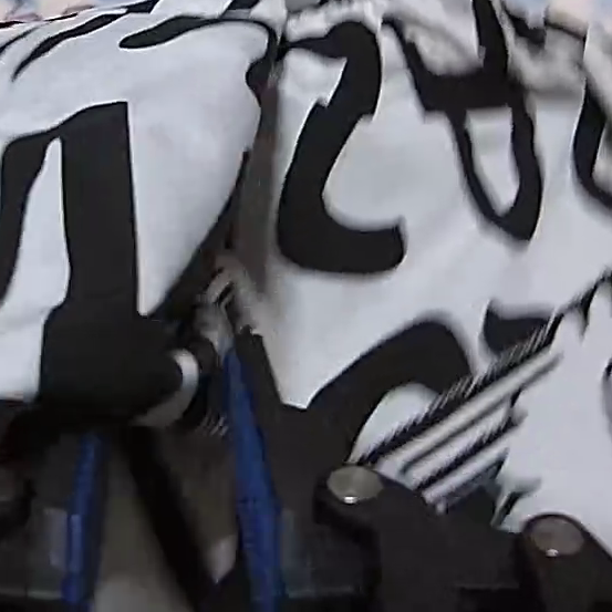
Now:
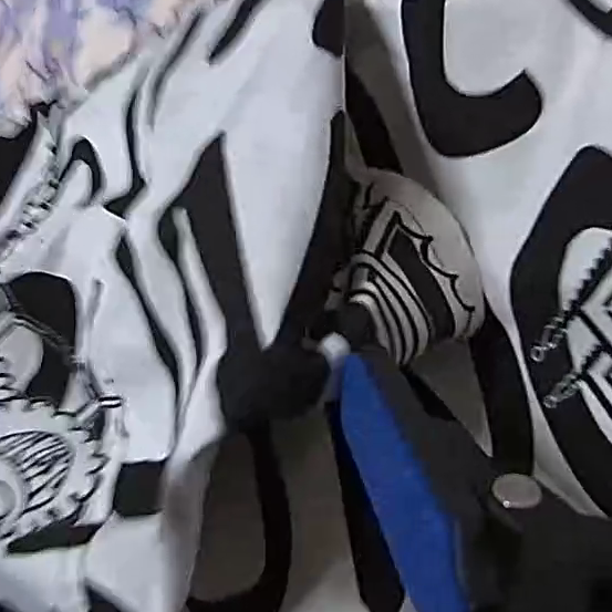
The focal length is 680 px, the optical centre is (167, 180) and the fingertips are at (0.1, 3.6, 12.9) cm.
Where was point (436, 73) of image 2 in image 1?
[313, 184]
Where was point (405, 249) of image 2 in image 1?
[233, 323]
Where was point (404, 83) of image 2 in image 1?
[278, 177]
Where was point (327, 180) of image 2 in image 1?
[228, 200]
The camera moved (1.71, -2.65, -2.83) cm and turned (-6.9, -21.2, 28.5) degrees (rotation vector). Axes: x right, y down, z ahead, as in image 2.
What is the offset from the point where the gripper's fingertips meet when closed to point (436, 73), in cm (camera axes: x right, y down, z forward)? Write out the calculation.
In image 1: (313, 184)
Lens distortion: too large to triangulate
Depth by eye: about 20.5 cm
Right of the camera: about 8.7 cm
Down from the camera: about -3.5 cm
Offset = (right, down, depth) - fingertips = (8.7, -3.5, 20.5) - (0.1, 3.6, 12.9) = (8.6, -7.1, 7.6) cm
Is that point where the fingertips would close? no
